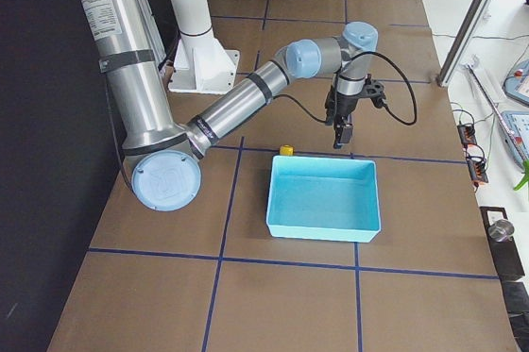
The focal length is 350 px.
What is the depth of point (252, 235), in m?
1.062
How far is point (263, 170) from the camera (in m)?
1.202
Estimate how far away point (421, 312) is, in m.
0.937
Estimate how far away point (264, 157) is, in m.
1.233
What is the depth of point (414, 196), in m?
1.146
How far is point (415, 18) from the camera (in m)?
1.721
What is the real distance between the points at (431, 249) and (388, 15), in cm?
120.6
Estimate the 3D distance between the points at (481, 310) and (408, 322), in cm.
20.3
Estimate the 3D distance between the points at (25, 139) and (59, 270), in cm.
44.5
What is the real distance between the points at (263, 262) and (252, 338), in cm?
19.9
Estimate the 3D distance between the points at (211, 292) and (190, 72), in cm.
90.2
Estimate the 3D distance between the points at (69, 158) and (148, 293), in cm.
47.5
